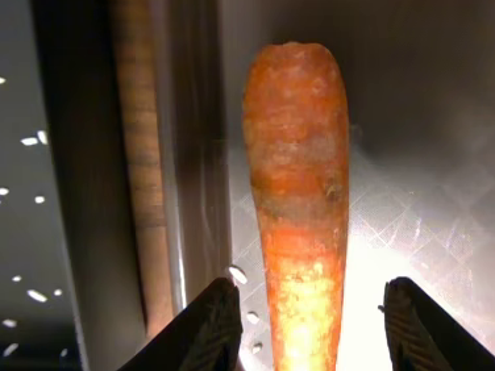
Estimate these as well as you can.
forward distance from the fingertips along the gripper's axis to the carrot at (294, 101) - 2 centimetres
